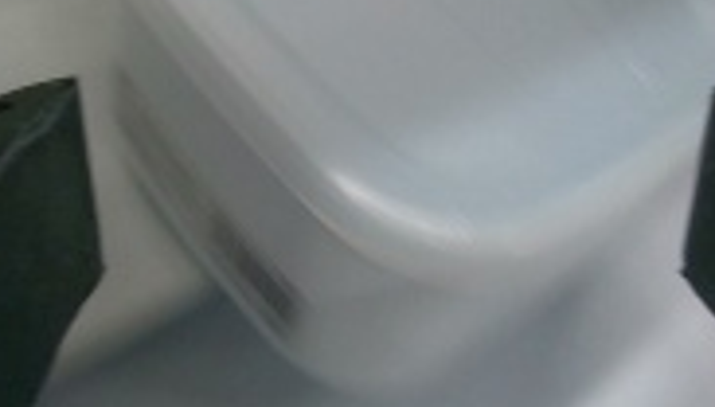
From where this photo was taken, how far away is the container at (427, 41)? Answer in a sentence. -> I'd say 15.9 cm.
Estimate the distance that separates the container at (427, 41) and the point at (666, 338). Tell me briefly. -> 12.1 cm
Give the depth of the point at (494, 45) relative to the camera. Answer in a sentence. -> I'd estimate 16.4 cm.
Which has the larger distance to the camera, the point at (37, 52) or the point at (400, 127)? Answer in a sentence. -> I'd go with the point at (37, 52).
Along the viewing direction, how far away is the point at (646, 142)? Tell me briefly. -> Around 15.8 cm.
